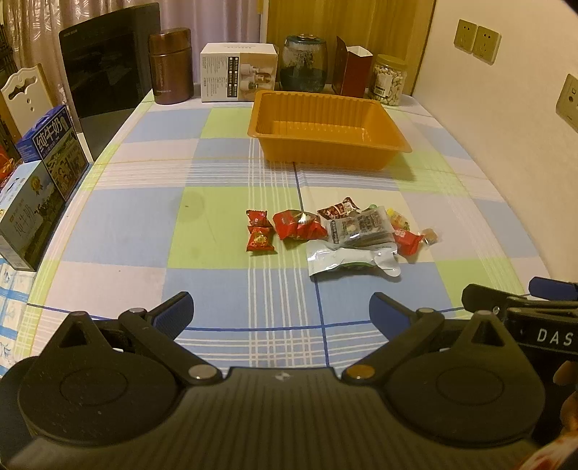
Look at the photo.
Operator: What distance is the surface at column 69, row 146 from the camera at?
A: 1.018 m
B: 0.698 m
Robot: B
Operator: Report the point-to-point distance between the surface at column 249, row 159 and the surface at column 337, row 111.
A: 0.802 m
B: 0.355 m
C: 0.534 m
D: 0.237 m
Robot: D
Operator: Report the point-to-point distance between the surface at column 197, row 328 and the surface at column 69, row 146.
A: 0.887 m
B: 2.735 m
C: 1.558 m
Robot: A
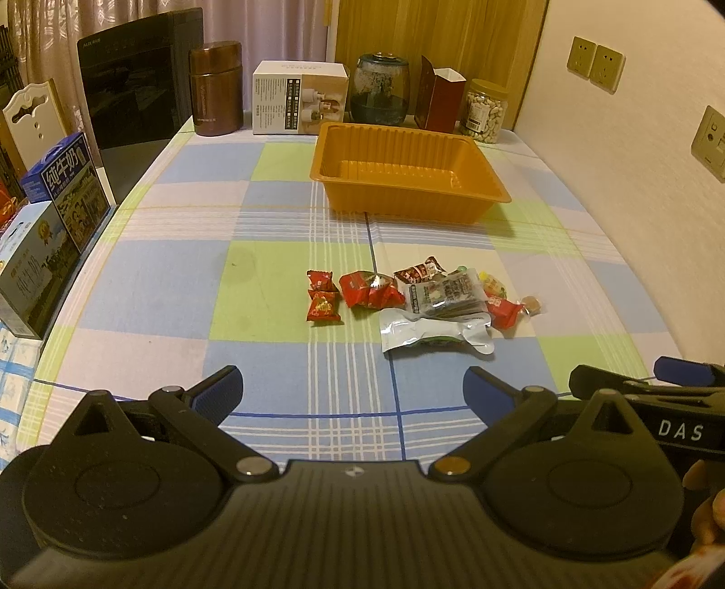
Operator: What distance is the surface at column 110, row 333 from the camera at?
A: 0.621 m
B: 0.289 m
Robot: B
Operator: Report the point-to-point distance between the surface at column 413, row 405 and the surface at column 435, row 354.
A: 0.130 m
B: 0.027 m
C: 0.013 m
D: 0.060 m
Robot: D
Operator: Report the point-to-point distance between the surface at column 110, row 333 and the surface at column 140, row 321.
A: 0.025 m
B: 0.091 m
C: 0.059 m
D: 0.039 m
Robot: D
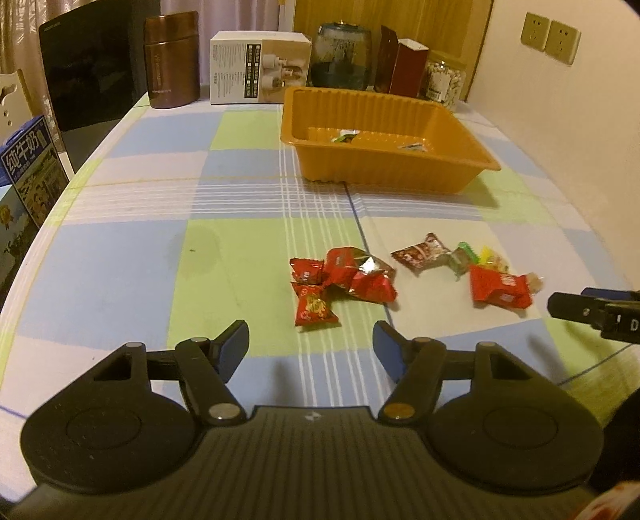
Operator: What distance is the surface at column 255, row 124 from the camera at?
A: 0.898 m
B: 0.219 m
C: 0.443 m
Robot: C
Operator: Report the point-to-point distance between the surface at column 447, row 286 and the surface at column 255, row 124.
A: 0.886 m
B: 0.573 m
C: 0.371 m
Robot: C
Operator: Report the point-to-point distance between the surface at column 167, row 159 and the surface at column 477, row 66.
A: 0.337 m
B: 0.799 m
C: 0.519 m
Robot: B
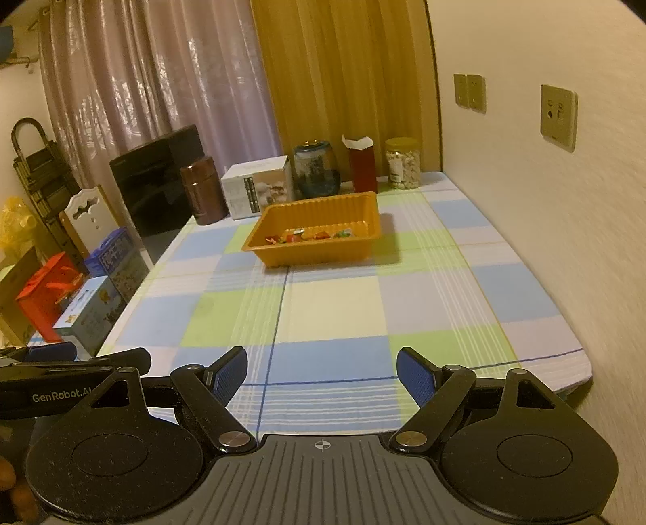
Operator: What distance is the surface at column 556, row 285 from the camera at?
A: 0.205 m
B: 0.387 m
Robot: B
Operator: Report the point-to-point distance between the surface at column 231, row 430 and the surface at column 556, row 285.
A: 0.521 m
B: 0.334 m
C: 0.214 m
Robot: A
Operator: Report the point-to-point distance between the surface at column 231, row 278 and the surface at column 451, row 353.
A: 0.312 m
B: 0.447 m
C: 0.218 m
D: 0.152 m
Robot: B
